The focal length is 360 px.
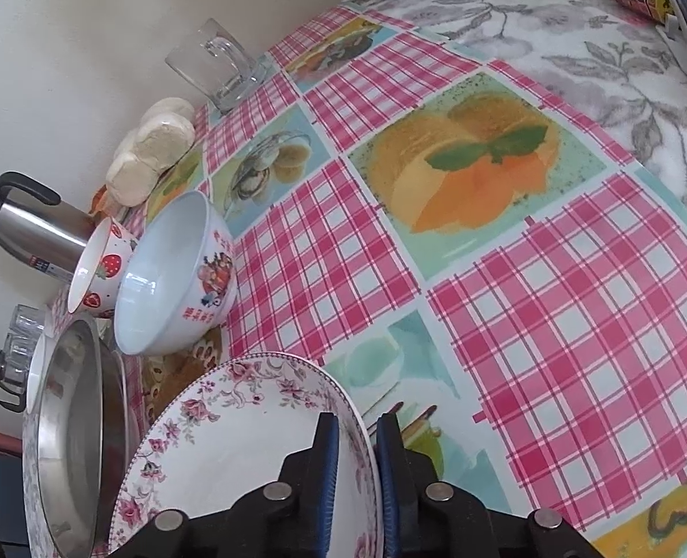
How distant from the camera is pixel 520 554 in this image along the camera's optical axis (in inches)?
2.05

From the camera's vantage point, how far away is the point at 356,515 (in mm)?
105

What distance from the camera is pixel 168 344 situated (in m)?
0.182

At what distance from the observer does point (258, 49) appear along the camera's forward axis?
1.558 ft

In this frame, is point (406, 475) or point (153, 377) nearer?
point (406, 475)

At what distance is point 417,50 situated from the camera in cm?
25.3

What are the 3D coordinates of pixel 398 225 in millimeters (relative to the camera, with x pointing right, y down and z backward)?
(29, -28, -183)

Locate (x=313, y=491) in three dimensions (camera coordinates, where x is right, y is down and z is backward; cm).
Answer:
(-0.8, 5.1, -7.5)

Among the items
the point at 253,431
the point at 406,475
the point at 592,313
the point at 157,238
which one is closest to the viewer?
the point at 406,475

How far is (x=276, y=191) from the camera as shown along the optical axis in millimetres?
257

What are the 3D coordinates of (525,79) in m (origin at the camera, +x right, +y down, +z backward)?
(0.114, -0.134, -0.181)

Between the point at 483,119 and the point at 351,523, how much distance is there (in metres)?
0.215

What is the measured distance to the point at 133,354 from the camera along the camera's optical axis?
181 mm

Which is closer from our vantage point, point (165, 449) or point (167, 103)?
point (165, 449)

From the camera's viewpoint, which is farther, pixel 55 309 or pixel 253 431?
pixel 55 309

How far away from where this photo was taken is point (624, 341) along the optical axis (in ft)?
0.339

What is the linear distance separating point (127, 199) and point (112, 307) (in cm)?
19.8

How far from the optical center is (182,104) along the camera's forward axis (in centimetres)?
42.2

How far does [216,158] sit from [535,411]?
361 mm

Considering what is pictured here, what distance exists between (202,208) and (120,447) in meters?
0.171

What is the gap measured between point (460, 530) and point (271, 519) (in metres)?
0.041

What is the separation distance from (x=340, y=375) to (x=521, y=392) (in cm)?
8.4

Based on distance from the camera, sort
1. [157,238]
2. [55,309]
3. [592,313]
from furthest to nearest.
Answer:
1. [55,309]
2. [157,238]
3. [592,313]
